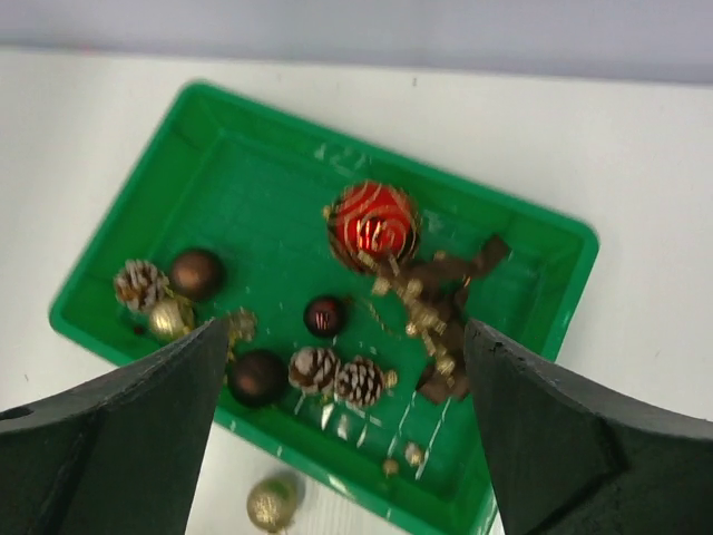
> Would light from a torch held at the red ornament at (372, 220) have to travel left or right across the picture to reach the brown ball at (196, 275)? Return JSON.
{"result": "left"}
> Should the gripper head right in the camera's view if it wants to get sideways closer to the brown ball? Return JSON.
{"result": "no"}
